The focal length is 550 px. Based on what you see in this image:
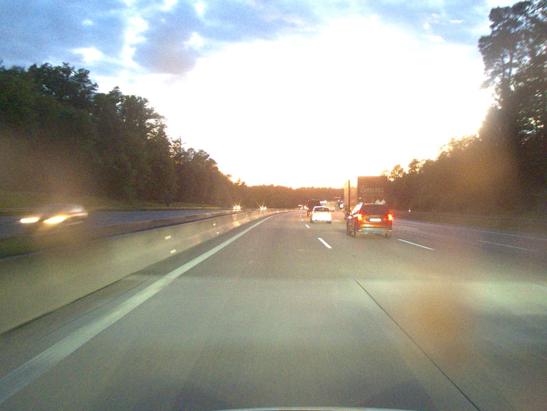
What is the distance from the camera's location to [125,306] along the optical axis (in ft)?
27.8

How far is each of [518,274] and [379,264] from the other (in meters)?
3.54

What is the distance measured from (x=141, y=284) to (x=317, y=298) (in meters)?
3.61

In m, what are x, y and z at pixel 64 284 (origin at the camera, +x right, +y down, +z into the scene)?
(-3.25, 1.17, 8.74)

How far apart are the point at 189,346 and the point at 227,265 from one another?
822 cm

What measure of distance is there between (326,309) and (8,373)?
4554 millimetres

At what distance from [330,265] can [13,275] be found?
8.76 m

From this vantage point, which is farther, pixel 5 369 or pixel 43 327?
pixel 43 327

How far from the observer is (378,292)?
33.0ft

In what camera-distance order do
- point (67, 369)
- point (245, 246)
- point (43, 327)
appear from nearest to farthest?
1. point (67, 369)
2. point (43, 327)
3. point (245, 246)

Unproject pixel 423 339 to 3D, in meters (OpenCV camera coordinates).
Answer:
(1.77, 1.50, 6.48)

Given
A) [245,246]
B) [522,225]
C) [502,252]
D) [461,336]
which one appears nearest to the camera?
[461,336]

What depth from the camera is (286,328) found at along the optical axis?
704cm

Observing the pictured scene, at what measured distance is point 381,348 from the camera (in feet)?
19.9

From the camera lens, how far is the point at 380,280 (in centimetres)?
1165

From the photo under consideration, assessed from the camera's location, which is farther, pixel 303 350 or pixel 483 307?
pixel 483 307

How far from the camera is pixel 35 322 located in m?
7.24

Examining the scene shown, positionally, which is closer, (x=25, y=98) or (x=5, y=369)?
(x=5, y=369)

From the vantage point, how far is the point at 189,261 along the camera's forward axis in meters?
15.3

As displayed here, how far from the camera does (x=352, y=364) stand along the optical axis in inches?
216

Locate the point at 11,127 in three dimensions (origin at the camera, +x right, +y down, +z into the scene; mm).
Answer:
(-37448, -10616, 80143)

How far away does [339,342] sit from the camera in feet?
20.7

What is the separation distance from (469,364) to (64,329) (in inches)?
189
